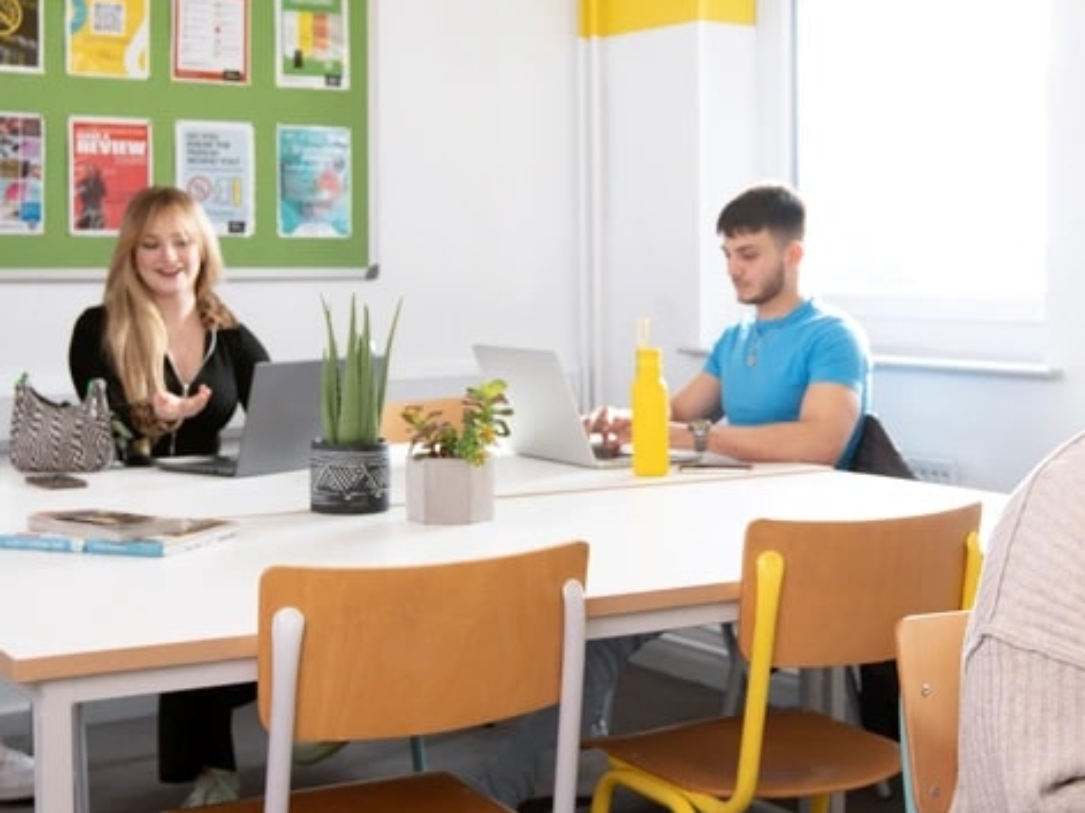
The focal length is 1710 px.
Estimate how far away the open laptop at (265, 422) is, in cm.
312.7
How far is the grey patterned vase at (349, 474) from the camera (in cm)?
268.6
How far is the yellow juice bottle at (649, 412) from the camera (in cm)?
320.7
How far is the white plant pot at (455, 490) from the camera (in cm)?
262.1
